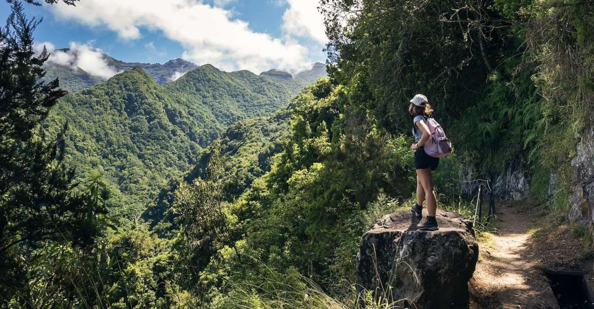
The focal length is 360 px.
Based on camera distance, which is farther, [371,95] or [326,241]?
[371,95]

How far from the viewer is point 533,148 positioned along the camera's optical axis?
10.0 m

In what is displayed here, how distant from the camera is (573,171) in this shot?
6.46 m

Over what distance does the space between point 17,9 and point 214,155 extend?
14.4 m

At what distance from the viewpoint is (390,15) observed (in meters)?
13.5

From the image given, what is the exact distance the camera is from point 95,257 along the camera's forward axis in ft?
8.07

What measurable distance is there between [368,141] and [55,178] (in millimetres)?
10792

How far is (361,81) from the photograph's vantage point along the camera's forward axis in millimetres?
19203

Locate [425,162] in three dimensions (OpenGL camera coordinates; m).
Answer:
(1.60, -0.10, -4.52)

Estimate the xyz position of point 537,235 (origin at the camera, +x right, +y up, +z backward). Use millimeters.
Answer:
(4415, -1479, -6676)

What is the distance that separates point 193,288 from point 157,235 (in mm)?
51090

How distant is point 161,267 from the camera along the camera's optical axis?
3738 centimetres

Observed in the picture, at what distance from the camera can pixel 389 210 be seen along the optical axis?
682 cm

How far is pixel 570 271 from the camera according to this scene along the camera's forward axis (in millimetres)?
4605

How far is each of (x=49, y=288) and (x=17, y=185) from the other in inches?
422

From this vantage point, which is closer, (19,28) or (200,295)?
(200,295)

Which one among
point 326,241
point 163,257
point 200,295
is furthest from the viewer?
point 163,257

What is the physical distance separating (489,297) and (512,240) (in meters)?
3.09

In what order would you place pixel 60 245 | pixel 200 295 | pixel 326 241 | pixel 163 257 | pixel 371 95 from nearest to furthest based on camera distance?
pixel 60 245 → pixel 200 295 → pixel 326 241 → pixel 371 95 → pixel 163 257

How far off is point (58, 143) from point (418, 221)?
1433 cm

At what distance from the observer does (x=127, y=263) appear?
5145 mm

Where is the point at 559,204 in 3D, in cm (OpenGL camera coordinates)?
(508, -96, -702)

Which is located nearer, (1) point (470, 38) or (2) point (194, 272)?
(1) point (470, 38)
